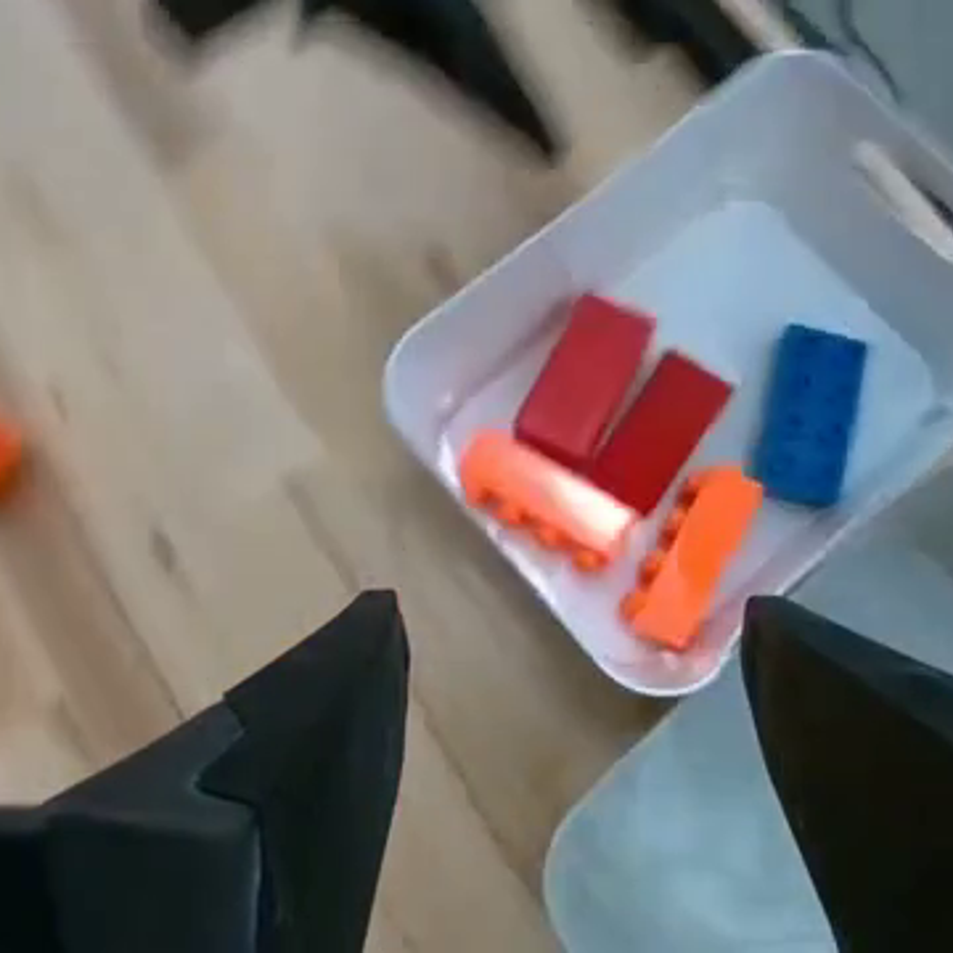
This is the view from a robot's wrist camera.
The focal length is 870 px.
> A hand reaching in from which edge of the photo is less likely to knock the orange block at x=665, y=607, left or right?
A. right
B. left
B. left
> If someone said the camera shows the orange block at x=665, y=607 on the gripper's left, would you disagree or agree?
A. agree
B. disagree
B. disagree
